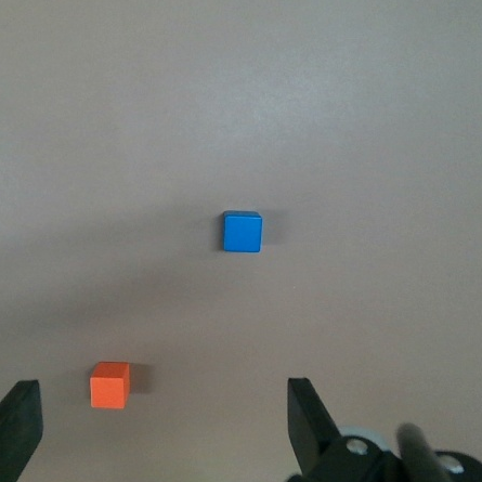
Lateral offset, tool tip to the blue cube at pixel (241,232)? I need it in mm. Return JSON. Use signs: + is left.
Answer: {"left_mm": -80}
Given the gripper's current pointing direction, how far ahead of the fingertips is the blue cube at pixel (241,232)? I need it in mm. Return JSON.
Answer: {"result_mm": 402}
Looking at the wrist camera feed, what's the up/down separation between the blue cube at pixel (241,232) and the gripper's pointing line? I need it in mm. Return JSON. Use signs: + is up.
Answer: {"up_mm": 15}
